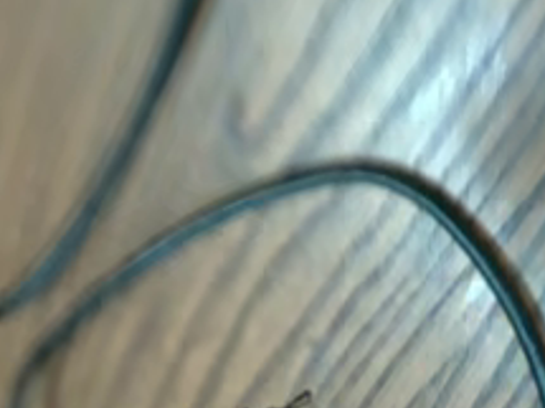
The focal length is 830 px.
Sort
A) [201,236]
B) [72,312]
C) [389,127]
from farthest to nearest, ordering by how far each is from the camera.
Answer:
[72,312] > [201,236] > [389,127]

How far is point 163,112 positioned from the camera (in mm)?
195

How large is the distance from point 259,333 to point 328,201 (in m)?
0.040

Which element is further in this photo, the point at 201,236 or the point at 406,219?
the point at 201,236

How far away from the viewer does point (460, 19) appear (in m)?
0.163

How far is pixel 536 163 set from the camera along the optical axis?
0.543 ft

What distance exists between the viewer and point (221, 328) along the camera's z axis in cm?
20.7

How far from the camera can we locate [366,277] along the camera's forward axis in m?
0.187

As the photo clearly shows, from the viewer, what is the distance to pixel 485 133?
168 mm

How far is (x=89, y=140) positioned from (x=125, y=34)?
0.030m

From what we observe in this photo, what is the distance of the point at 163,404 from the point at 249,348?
3.3cm

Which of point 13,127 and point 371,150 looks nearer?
point 371,150

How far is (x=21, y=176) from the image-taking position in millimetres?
218

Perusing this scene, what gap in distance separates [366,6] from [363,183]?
0.038 m

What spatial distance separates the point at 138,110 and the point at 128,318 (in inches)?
2.22

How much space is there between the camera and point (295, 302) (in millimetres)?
196

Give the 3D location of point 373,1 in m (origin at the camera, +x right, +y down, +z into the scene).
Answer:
(0.021, -0.042, 0.169)

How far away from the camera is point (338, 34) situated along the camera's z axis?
0.174 m

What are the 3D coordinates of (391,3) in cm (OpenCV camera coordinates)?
(2.4, -4.1, 16.7)

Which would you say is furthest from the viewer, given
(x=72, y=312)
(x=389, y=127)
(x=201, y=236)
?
(x=72, y=312)

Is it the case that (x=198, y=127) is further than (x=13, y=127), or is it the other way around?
(x=13, y=127)

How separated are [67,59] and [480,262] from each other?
110 mm

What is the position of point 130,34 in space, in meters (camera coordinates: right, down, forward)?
(-0.034, -0.040, 0.193)
